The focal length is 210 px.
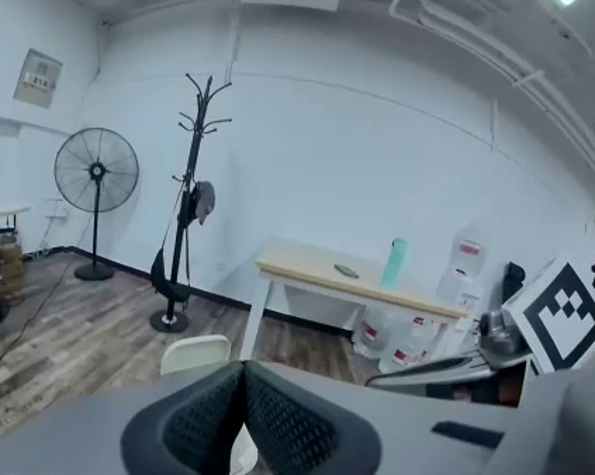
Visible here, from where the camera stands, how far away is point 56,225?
1684mm

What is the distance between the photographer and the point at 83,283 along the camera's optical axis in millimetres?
1424

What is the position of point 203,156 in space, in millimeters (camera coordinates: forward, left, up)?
(1923, 893, 823)

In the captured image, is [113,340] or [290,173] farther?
[290,173]

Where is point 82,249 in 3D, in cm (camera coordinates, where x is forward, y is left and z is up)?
(195.3, 282.4, -10.3)

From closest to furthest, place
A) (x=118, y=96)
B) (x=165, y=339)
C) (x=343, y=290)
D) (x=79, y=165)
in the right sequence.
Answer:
(x=343, y=290), (x=165, y=339), (x=79, y=165), (x=118, y=96)

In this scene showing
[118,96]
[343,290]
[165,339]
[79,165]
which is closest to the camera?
[343,290]

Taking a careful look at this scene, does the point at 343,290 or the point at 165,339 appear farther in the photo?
the point at 165,339

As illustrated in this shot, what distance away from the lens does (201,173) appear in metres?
1.938

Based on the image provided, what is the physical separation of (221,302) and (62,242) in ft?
8.021

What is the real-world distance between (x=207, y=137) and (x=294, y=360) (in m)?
2.180

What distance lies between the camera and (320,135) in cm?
196.9

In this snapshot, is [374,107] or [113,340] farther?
[374,107]

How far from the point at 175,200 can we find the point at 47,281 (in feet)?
5.233

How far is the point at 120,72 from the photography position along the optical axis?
1.739 metres

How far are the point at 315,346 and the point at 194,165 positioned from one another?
5.883 feet

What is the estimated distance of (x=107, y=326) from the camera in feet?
3.504

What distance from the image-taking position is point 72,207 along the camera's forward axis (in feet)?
6.126

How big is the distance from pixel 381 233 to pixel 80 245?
3658 millimetres

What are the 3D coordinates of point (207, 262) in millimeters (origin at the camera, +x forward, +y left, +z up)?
(2022, 902, -245)

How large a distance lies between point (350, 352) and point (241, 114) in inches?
98.13

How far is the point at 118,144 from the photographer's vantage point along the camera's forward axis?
1.613 metres

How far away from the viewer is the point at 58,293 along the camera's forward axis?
43.36 inches
